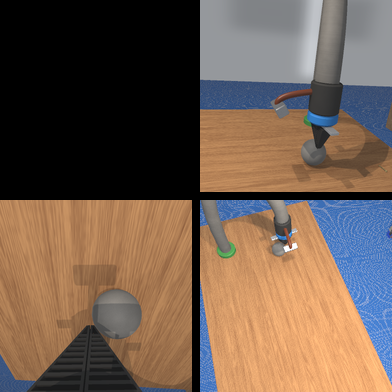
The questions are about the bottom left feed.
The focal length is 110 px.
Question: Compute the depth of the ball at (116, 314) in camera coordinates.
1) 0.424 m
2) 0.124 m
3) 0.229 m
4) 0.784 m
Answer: 2)

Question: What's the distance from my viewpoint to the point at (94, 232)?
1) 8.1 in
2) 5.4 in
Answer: 2)

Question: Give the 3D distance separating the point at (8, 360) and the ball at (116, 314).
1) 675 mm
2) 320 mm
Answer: 2)

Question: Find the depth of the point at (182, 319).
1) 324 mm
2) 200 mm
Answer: 2)

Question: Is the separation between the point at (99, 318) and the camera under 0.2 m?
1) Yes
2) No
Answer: 1)

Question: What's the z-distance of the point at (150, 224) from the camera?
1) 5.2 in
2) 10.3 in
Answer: 1)

